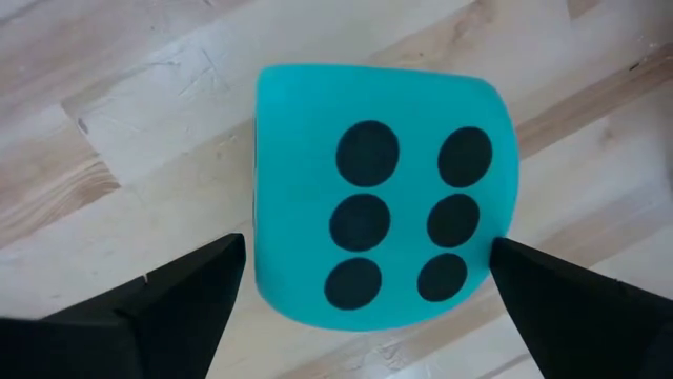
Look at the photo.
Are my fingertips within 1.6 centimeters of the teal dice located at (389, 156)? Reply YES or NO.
NO.
